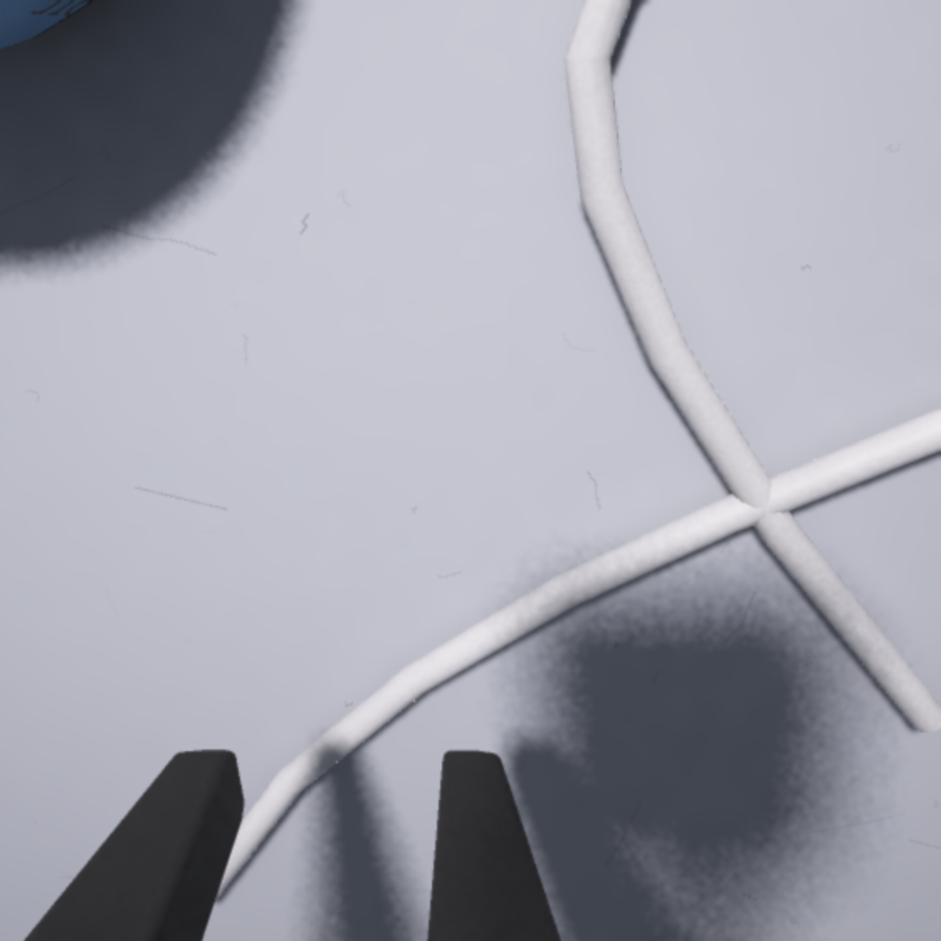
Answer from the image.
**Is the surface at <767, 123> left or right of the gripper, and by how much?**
Right by 4.7 centimeters

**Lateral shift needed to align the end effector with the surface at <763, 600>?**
Right by 5.6 centimeters

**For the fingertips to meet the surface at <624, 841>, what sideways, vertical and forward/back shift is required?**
Right by 4.0 centimeters; down by 4.8 centimeters; forward by 3.5 centimeters

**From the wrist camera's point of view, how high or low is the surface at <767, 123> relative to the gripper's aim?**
Up by 6.7 centimeters

